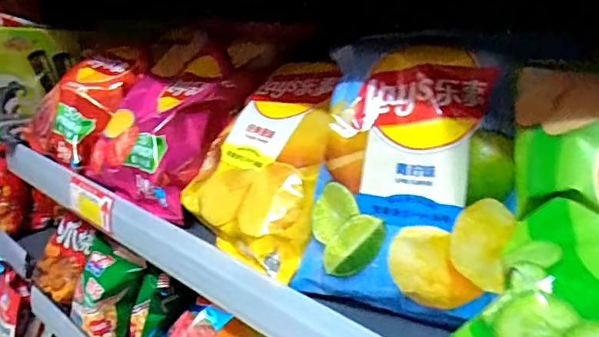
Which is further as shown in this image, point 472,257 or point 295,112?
point 295,112

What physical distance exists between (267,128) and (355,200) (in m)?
0.120

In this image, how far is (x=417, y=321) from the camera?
0.321 meters

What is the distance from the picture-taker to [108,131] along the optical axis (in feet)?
1.667

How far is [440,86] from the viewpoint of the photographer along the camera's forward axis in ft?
1.012

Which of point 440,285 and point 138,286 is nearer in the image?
point 440,285

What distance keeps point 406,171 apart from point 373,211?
31 mm

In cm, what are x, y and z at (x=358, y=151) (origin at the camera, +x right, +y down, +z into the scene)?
(3.7, -1.1, 31.8)

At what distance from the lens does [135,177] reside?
1.495ft

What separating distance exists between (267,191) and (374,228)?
9.7 cm

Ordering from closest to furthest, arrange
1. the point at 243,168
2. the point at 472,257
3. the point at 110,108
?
the point at 472,257
the point at 243,168
the point at 110,108

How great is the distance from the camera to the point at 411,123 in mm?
312

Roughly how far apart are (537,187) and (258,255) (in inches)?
7.13

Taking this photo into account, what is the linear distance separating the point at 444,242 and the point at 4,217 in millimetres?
713

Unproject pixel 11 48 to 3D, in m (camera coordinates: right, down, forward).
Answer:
(-0.344, -0.143, 0.586)

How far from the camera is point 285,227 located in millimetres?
356

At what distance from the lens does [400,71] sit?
0.318 metres

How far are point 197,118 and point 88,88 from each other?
174 mm

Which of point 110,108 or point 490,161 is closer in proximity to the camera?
point 490,161

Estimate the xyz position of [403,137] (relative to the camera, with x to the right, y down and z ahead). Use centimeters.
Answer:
(6.3, -1.9, 31.2)

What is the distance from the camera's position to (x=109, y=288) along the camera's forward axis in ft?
1.874

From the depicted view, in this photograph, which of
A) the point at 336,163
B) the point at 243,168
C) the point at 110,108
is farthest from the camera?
the point at 110,108

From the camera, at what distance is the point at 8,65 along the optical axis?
599 millimetres
